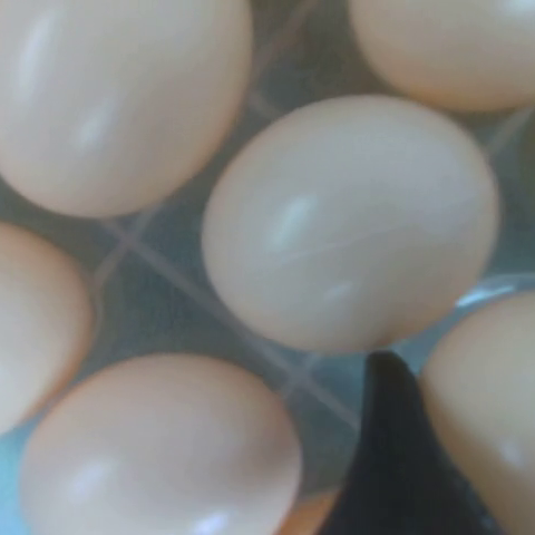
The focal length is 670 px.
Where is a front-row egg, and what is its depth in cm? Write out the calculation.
Position in the image: (171, 445)
Edges: (30, 444), (299, 444)
Span in the image = 299 - 30 = 269 px
True span ≈ 5.0 cm
Depth = focal length · true span / span in the image = 670 · 5.0 / 269 = 12.5 cm
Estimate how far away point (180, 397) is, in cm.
12.1
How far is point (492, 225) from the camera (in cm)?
10.9
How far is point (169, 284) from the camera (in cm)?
15.1
